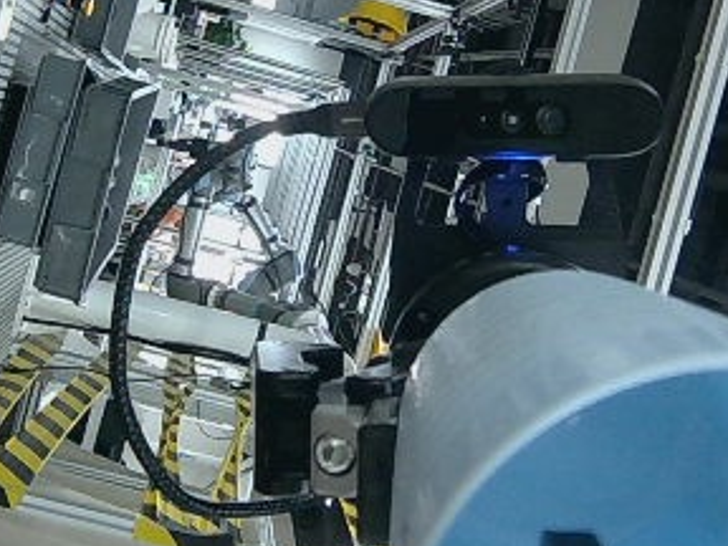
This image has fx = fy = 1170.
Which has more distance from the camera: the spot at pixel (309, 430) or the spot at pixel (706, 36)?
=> spot at pixel (706, 36)
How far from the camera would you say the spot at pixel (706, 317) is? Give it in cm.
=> 18.2
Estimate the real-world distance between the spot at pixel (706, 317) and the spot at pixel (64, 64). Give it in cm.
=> 218.2
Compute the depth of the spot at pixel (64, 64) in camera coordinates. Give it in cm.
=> 223.0
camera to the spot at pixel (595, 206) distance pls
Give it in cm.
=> 37.1
